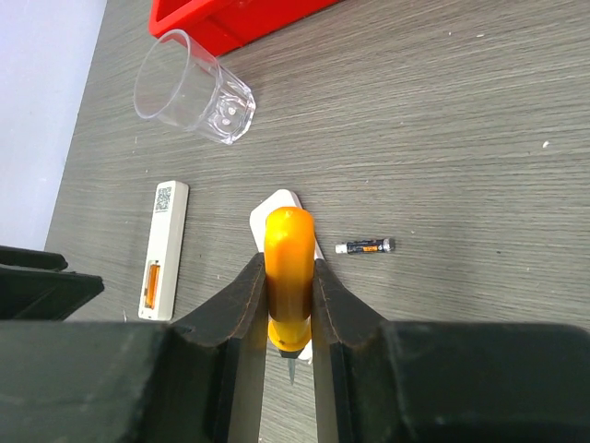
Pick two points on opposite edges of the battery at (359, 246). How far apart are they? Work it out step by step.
Real size ≈ 4.3 cm
Opposite edges: (335, 247), (393, 245)
Apparent size = √((393 - 335)² + (247 - 245)²) = 58 px
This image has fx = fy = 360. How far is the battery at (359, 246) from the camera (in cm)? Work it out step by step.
Distance from the camera = focal length × real size / apparent size = 360 × 4.3 / 58 = 26.7 cm
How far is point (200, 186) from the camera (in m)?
0.39
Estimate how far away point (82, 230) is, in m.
0.55
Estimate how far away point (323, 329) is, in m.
0.08
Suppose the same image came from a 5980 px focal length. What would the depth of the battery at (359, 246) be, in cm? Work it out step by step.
Distance from the camera = focal length × real size / apparent size = 5980 × 4.3 / 58 = 443.3 cm
